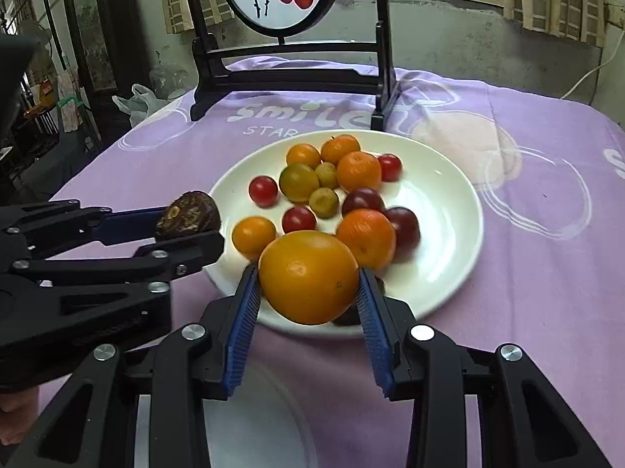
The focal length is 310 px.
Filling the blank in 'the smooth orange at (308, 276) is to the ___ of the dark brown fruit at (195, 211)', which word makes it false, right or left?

Left.

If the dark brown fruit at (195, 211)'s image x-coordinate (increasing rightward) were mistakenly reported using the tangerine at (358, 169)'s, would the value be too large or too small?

Too large.

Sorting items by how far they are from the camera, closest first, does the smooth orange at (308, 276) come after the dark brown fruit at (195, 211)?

No.

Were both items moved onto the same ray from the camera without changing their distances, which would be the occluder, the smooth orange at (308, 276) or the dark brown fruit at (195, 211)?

The smooth orange.

